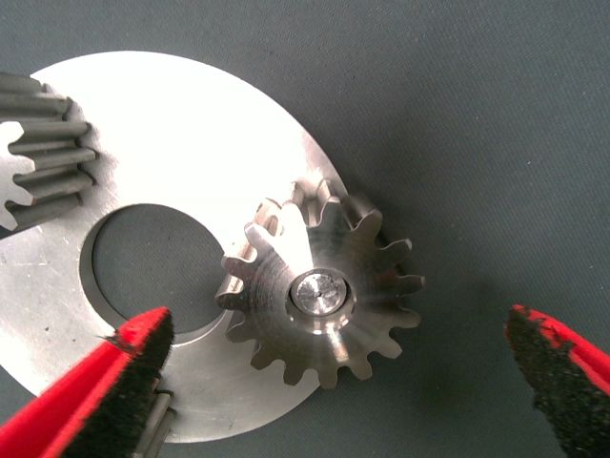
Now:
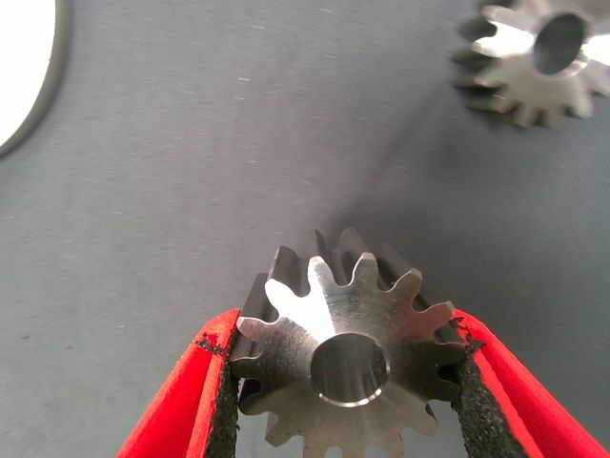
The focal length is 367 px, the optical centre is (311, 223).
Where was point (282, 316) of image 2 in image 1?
moved
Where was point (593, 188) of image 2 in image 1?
out of view
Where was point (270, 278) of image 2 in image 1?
moved
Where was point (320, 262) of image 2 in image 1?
moved
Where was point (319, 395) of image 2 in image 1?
moved
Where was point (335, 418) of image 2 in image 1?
moved
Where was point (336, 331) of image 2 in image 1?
moved
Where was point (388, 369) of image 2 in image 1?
moved
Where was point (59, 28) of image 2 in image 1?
hidden
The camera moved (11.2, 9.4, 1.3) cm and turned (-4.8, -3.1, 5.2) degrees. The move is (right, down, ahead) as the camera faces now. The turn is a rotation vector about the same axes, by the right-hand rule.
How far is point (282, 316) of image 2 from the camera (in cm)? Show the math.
Match in image 1: it moved, so can't triangulate
Depth by eye ≈ 7.4 cm
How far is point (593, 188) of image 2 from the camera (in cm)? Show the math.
Match in image 1: out of view, so can't triangulate
Depth by eye ≈ 14.2 cm
